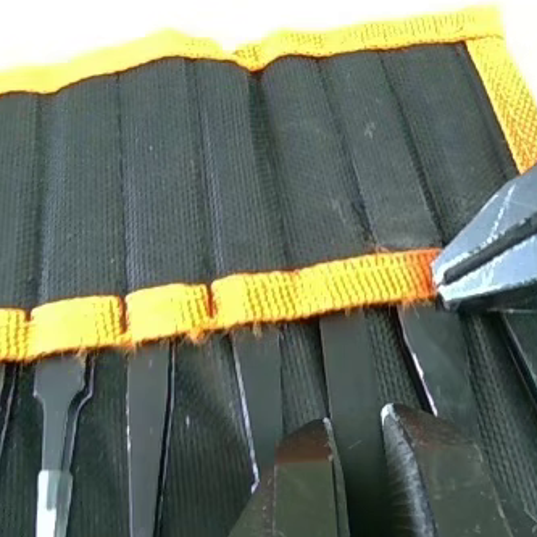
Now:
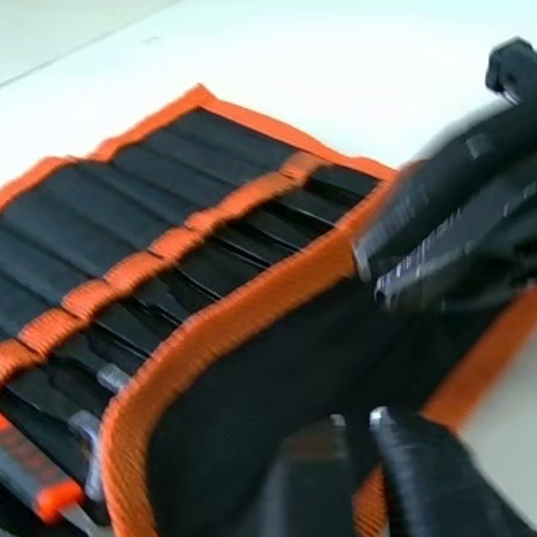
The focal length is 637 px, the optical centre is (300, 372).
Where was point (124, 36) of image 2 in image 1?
out of view
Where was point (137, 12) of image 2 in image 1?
out of view
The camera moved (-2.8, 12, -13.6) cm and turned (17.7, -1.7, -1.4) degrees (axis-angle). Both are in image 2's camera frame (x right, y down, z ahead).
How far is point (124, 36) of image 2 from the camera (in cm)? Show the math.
In image 1: out of view, so can't triangulate
Depth by eye: about 34.6 cm
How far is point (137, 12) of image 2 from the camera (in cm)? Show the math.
In image 1: out of view, so can't triangulate
Depth by eye: about 36.5 cm
